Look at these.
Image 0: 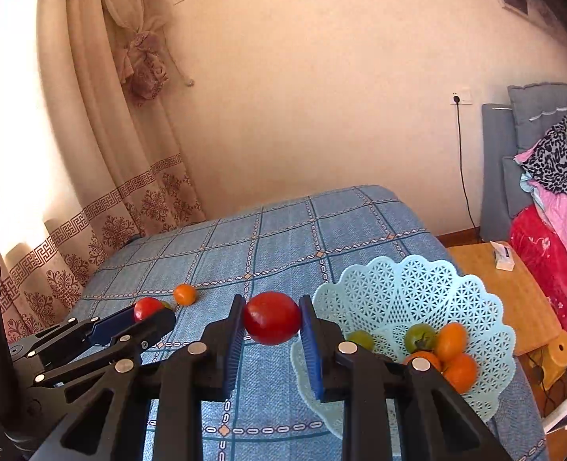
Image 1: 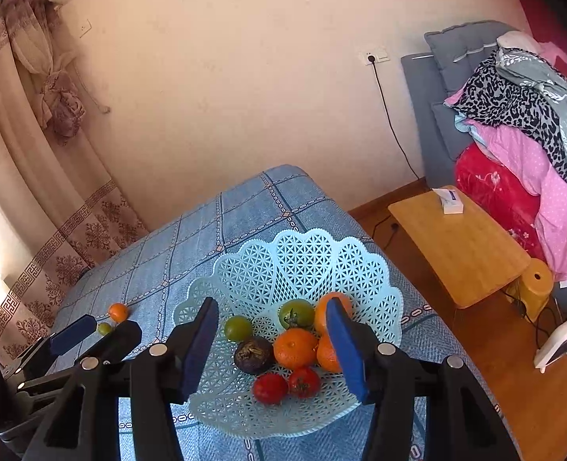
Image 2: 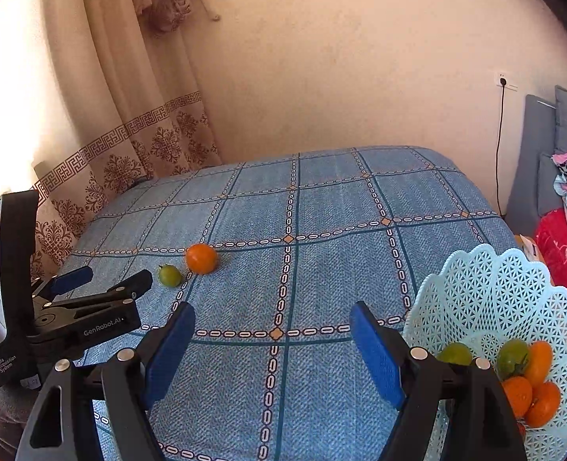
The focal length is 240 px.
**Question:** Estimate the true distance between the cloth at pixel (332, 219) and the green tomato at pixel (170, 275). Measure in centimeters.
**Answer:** The distance separating the cloth at pixel (332, 219) and the green tomato at pixel (170, 275) is roughly 22.2 cm.

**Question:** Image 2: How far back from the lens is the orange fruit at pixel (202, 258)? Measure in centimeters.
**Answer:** The orange fruit at pixel (202, 258) lies at roughly 27.7 cm from the camera.

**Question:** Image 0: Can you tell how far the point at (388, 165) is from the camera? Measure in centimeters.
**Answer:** Relative to the camera, the point at (388, 165) sits at a depth of 114.6 cm.

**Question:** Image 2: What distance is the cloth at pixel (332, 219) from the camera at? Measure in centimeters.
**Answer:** The cloth at pixel (332, 219) appears at a camera distance of 32.1 cm.

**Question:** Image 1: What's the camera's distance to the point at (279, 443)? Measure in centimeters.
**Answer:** The image puts the point at (279, 443) at a depth of 14.0 cm.

